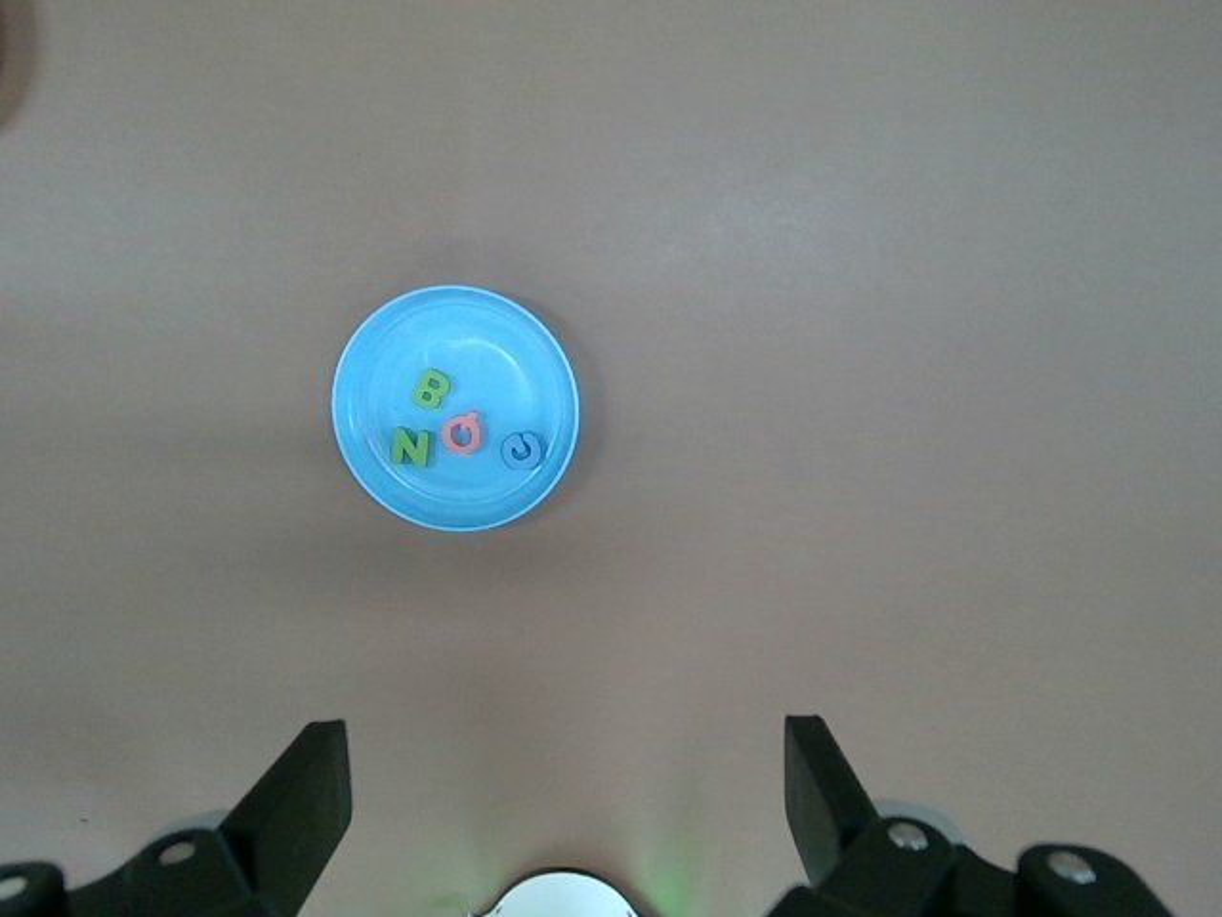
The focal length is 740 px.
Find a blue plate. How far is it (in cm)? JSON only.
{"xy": [375, 461], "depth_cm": 61.0}
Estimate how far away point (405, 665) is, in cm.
66.0
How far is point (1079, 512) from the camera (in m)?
0.62
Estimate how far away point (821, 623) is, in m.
0.65
